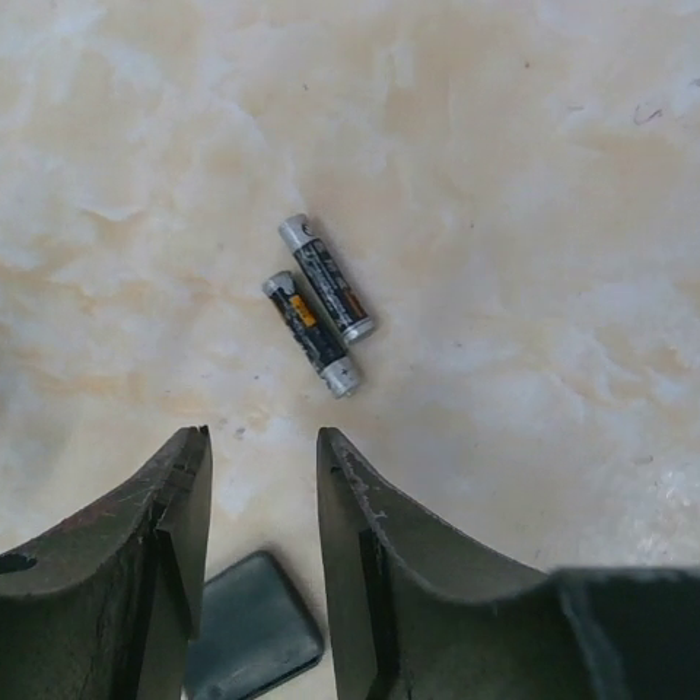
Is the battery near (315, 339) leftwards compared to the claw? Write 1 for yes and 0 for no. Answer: 0
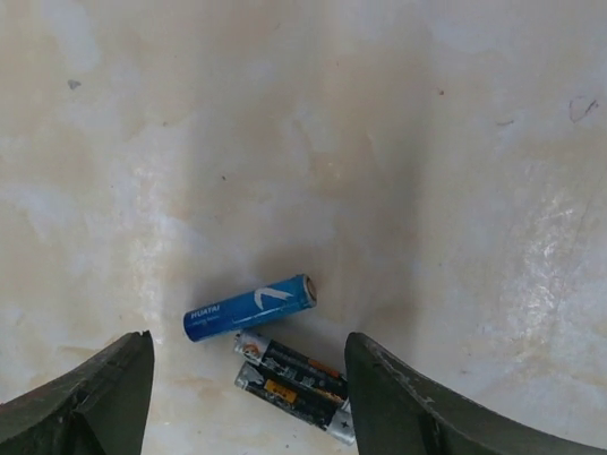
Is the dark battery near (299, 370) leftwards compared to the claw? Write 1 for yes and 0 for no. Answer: 0
